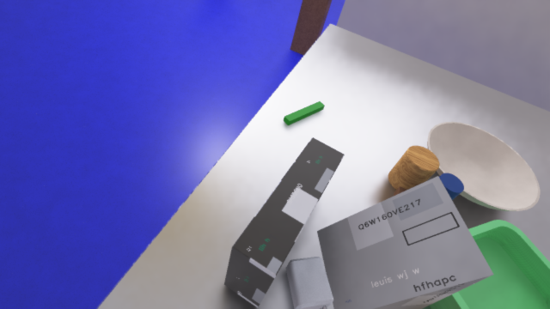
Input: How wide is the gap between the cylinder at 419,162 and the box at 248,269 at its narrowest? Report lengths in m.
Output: 0.11
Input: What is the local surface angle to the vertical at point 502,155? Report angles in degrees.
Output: 42
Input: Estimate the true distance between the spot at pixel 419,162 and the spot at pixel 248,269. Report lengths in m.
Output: 0.26
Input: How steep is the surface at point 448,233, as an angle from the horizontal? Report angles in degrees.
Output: 52
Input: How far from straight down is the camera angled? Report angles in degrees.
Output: 42
